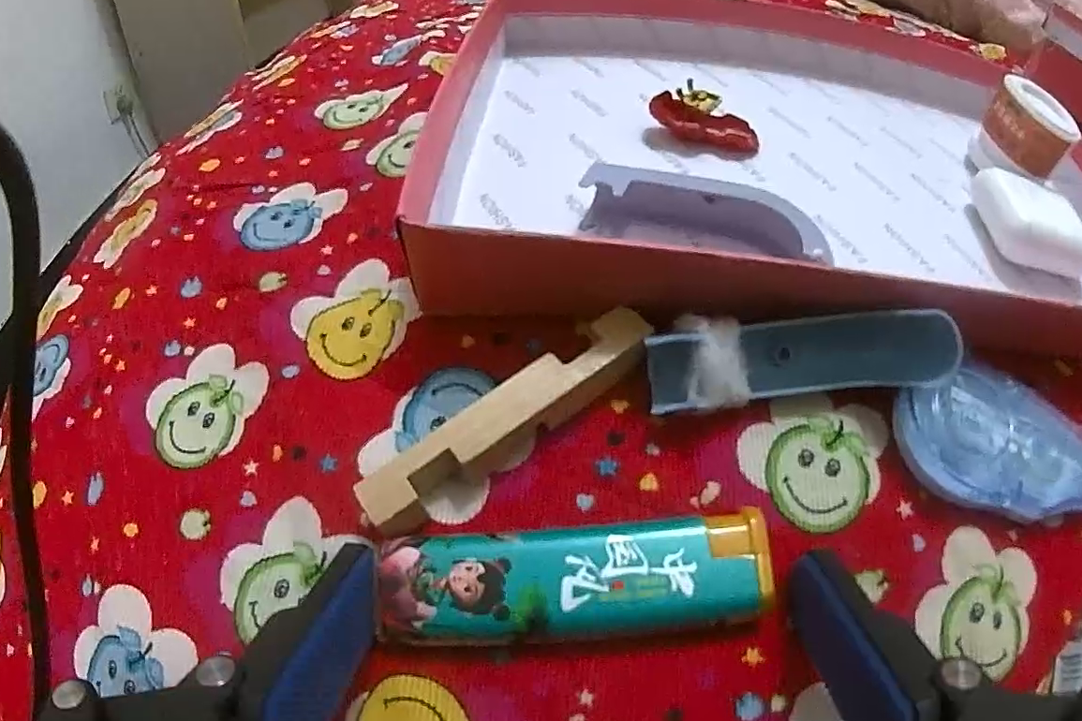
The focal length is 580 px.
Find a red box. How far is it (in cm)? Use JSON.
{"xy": [440, 226], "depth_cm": 11.8}
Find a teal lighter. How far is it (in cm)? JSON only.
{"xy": [575, 587], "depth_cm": 10.4}
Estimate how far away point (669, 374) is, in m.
0.127
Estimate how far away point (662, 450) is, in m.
0.129
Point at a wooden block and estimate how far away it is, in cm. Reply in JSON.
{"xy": [504, 413], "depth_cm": 12.2}
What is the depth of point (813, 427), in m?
0.132
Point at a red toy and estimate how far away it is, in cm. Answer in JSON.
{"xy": [701, 117], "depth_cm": 18.0}
